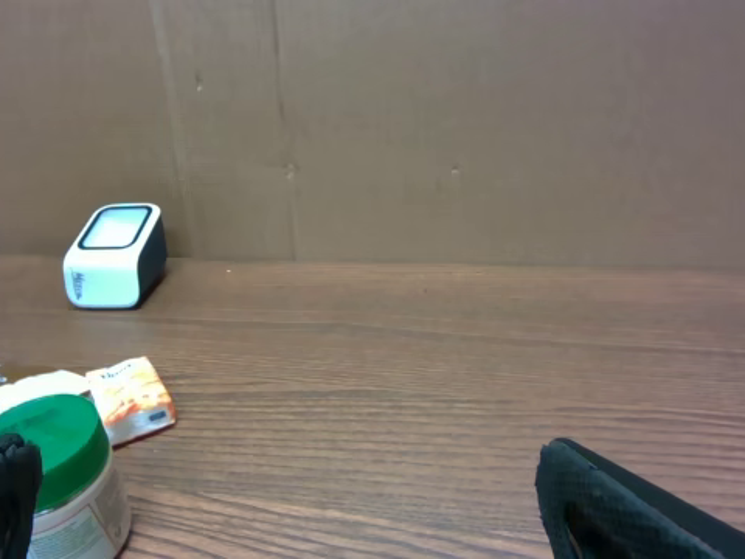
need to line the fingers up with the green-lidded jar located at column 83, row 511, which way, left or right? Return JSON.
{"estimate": "left"}

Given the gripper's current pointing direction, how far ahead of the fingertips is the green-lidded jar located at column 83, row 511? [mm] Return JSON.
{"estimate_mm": 111}

